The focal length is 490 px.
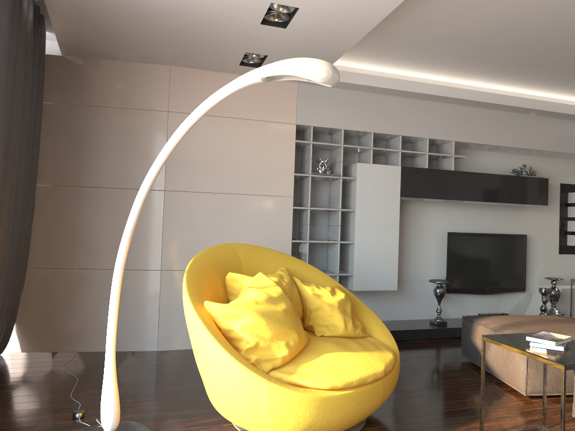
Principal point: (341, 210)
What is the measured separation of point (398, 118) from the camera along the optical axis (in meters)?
5.11

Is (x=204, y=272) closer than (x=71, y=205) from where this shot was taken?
Yes

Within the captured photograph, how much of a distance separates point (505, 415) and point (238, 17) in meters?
3.07

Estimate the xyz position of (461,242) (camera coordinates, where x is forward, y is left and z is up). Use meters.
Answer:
(5.64, -1.37, -0.37)

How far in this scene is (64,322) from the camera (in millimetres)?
4145

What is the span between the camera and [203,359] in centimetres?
236

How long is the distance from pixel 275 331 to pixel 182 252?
2.12m

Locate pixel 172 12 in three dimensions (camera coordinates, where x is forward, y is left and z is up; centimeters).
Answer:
(323, 111, 130)

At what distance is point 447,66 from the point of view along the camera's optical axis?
4.69m

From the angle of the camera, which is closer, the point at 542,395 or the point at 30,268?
the point at 542,395

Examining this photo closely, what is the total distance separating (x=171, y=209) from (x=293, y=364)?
2.31 meters

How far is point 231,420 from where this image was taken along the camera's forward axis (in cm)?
244

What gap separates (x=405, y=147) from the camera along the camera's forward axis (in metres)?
5.54

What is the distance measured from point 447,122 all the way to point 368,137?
2.99 feet

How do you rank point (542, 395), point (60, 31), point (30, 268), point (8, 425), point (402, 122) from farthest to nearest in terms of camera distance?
point (402, 122)
point (30, 268)
point (60, 31)
point (542, 395)
point (8, 425)

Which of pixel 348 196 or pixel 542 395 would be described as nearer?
pixel 542 395

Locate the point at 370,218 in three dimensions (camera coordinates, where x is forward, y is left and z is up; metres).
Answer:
(4.98, -0.29, -0.08)

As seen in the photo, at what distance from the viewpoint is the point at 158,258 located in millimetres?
4295

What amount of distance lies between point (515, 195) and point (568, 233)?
1277mm

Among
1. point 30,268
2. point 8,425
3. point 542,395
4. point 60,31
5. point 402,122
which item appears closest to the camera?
point 8,425

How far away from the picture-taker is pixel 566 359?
2.29 m

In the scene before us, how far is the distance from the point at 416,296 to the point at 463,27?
2.98 meters

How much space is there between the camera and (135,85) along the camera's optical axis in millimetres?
4289
